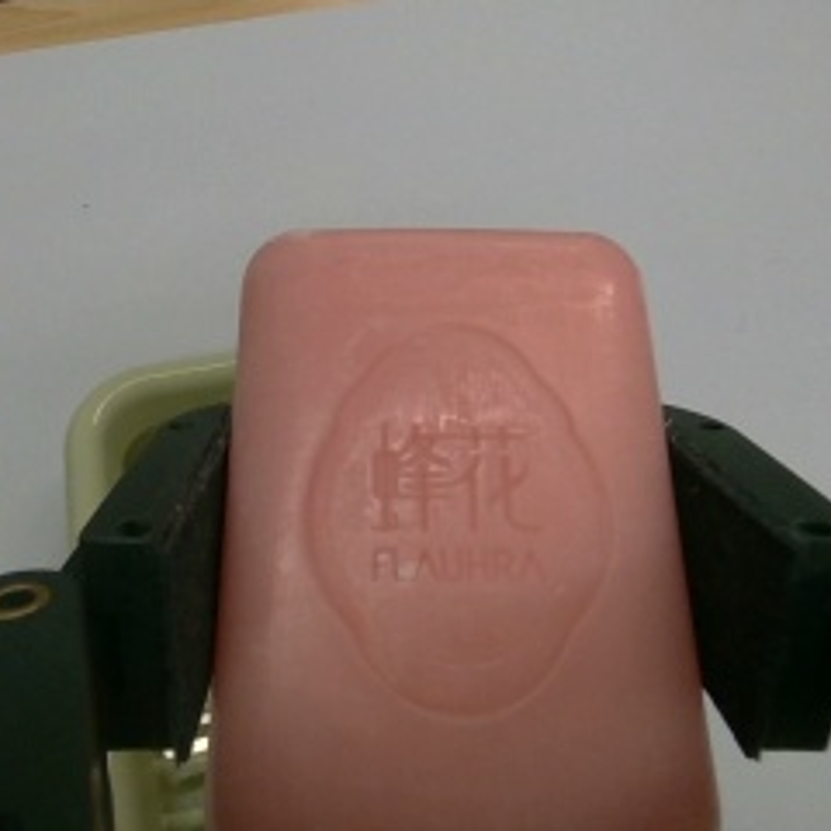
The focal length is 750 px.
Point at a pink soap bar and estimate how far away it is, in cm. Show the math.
Position in the image: (455, 666)
Edges: (226, 531), (673, 531)
Size in the image = 673 - 226 = 447 px
Physical size ≈ 4.8 cm
Distance from the camera = focal length × physical size / size in the image = 750 × 4.8 / 447 = 8.1 cm
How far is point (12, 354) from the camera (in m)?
0.214
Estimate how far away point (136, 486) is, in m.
0.078
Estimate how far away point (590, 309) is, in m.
0.088
